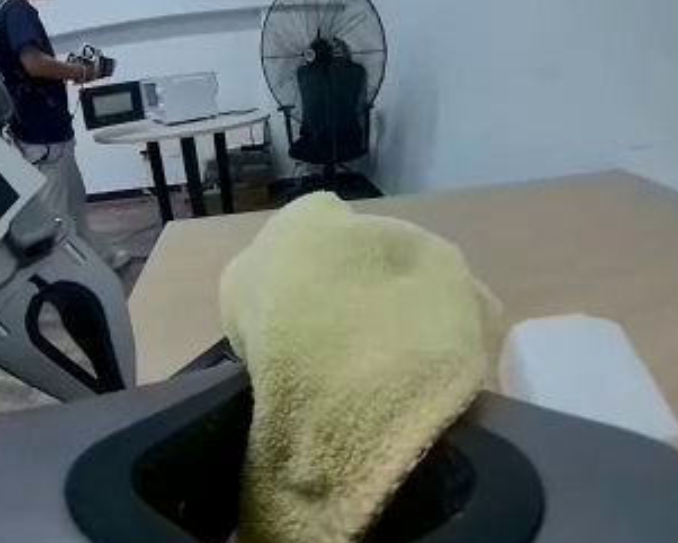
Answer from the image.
Any idea how far the point at (492,179) is from the cloth seen at (343,334) in cm? Tell me briefly.
About 133.3 centimeters apart.

For my depth test, please say which of the point at (212,41) and the cloth seen at (343,334) is the farther object. Tell me briefly.
My answer is the point at (212,41).

Estimate the distance between the camera and the point at (492,48). (Unit: cm) Tell me briefly.
I'd estimate 100.5 centimeters.

Taking depth into account, what's the distance between the point at (566,219) and the point at (212,41) in cm? Tell me briefly.
My estimate is 266.0 centimeters.

